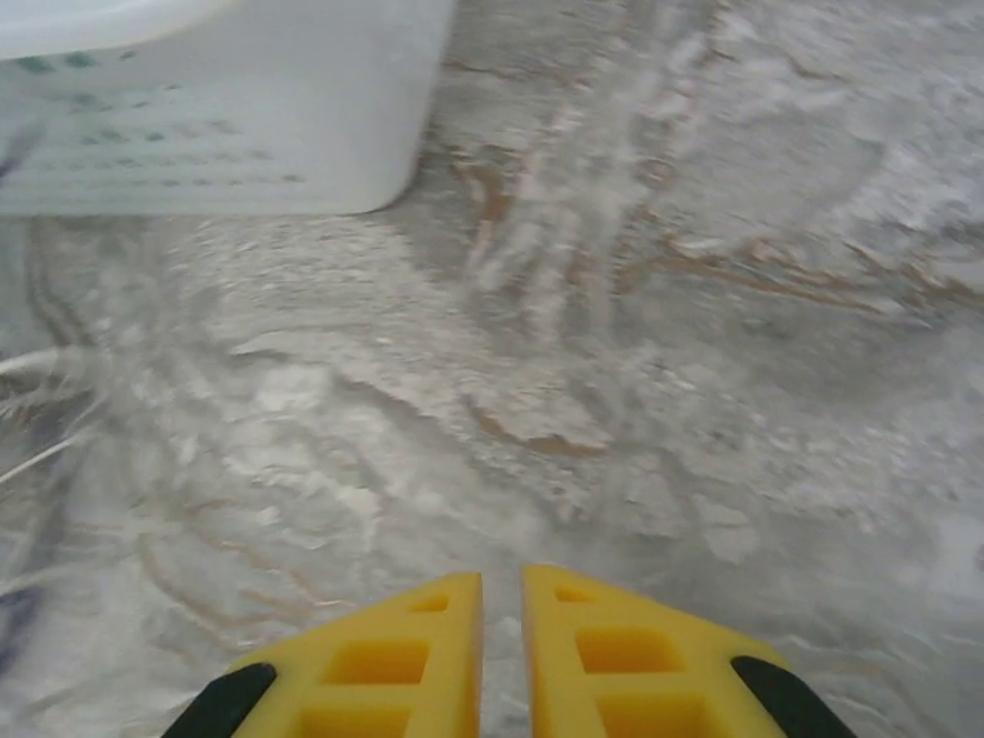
the white basket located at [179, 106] offset from the fingertips along pointing direction - 6.7 centimeters
sideways move to the white basket - 6.7 centimeters left
